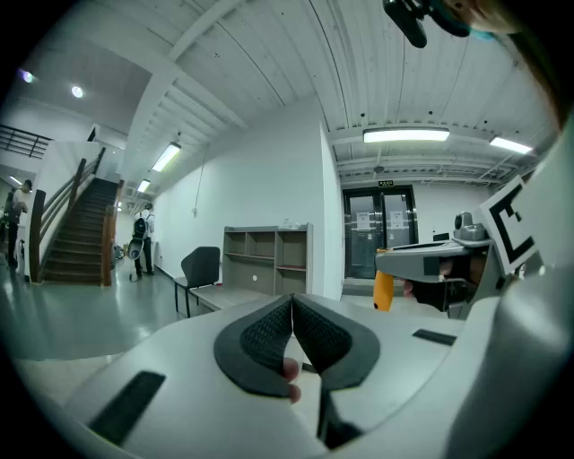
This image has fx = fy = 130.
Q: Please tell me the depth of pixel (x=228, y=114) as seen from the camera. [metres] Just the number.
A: 1.29
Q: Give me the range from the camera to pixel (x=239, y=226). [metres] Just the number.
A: 1.38
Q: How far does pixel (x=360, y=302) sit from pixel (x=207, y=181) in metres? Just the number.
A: 3.39
